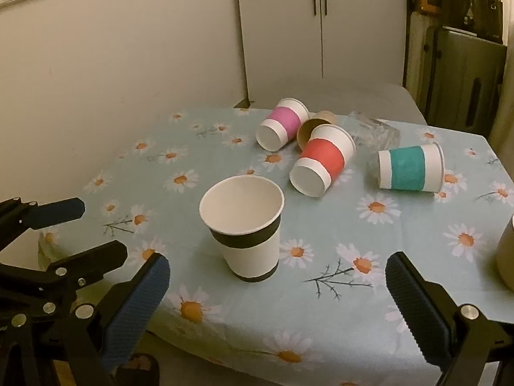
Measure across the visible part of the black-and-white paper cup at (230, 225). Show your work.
Physical span: about 6.2 cm
Edges: (204, 223), (279, 231)
Apparent span = sqrt((279 - 204)^2 + (231 - 223)^2) = 75 px
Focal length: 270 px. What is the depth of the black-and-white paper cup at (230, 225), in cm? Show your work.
Depth = focal length * physical span / apparent span = 270 * 6.2 / 75 = 22.3 cm
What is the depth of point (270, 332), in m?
0.220
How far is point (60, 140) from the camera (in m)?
0.600
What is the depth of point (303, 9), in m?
1.335
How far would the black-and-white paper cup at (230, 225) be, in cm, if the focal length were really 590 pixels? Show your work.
Depth = focal length * physical span / apparent span = 590 * 6.2 / 75 = 48.8 cm
